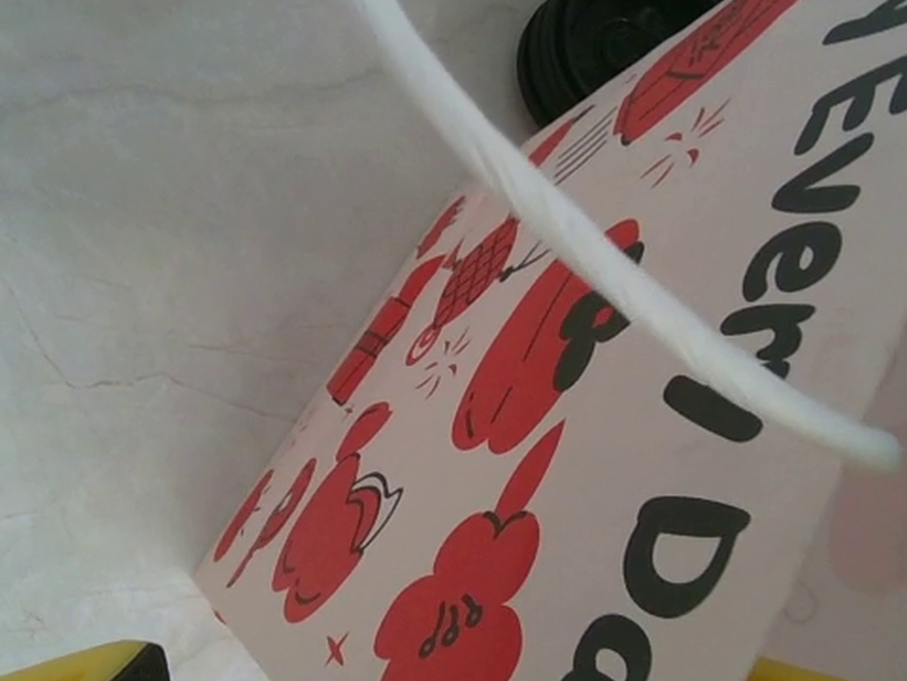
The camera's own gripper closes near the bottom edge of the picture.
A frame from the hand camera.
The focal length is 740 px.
[request] How far left or right should I steer the arm to line up with the paper bag at pixel (427, 574)? Reply in plain English.
[reply] Approximately 0.4 cm right.
[request] How far to go forward till I'm level with the paper bag at pixel (427, 574)? Reply in plain English.
[reply] 2.5 cm or so.
